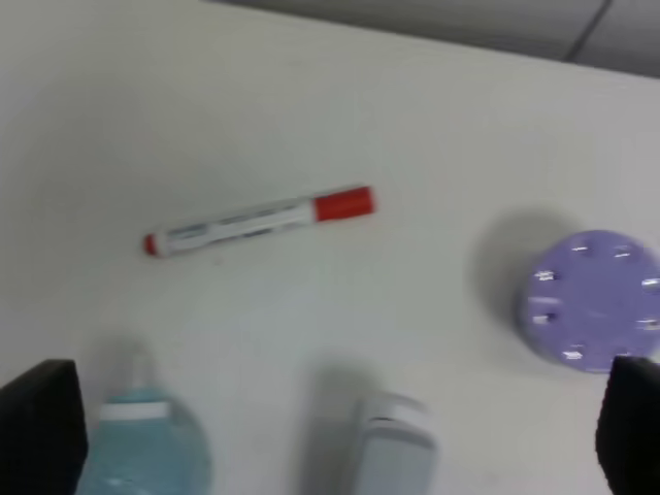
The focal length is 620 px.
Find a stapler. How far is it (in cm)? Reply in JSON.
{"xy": [392, 454], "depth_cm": 29.4}
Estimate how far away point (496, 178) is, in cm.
39.8
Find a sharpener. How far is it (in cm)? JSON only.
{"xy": [145, 454], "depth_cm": 33.2}
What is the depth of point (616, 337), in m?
0.32
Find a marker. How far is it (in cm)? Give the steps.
Location: (259, 219)
Edges: (144, 245), (374, 197)
Size in the image = √((374 - 144)² + (245 - 197)²) = 235 px
Real size ≈ 14.0 cm
Depth = focal length × real size / size in the image = 620 × 14.0 / 235 = 36.9 cm
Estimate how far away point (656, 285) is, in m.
0.33
